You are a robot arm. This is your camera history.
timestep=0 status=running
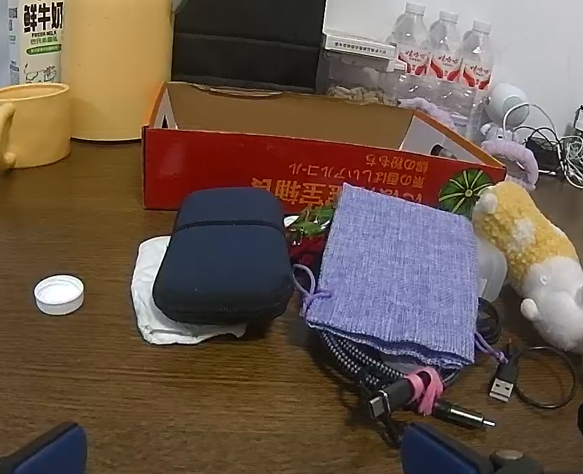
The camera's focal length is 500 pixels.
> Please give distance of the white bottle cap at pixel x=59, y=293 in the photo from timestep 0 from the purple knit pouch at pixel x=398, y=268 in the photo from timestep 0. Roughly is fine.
0.20 m
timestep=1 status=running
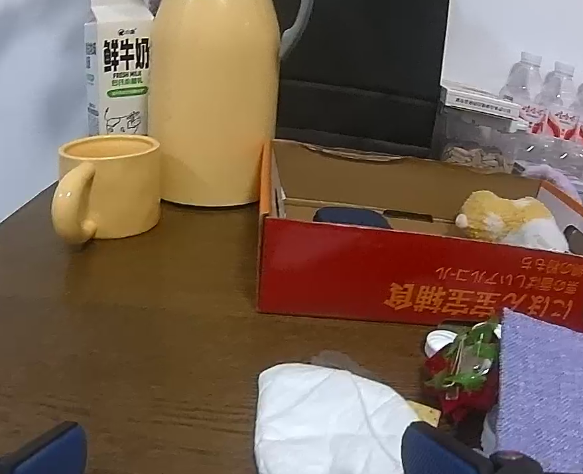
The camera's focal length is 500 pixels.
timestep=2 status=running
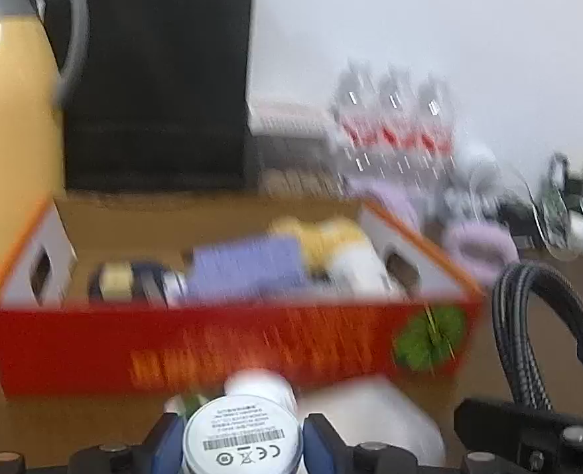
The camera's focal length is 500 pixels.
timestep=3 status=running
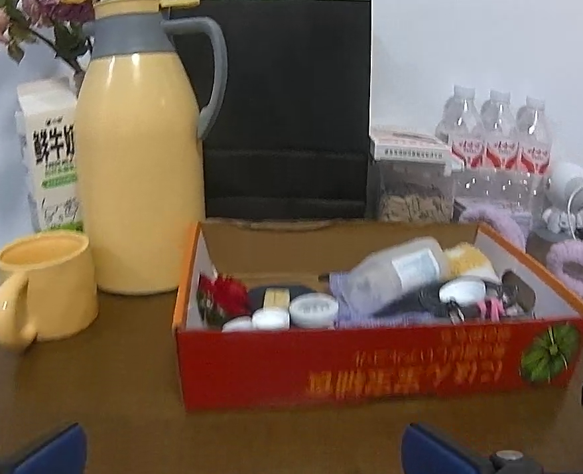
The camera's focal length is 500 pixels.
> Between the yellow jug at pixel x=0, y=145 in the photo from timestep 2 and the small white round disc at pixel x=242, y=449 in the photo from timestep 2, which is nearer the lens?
the small white round disc
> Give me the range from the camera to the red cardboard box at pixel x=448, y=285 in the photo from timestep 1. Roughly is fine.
0.33 m
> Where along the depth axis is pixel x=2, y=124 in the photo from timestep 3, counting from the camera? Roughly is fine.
0.69 m
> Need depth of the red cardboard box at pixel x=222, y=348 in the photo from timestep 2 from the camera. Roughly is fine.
0.29 m
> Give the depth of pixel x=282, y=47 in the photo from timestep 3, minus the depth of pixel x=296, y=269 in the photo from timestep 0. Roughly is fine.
0.31 m
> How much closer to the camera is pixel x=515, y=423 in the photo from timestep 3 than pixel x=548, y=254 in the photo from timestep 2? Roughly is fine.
0.36 m
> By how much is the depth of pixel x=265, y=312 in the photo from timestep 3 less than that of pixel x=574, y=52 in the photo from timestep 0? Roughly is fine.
0.42 m
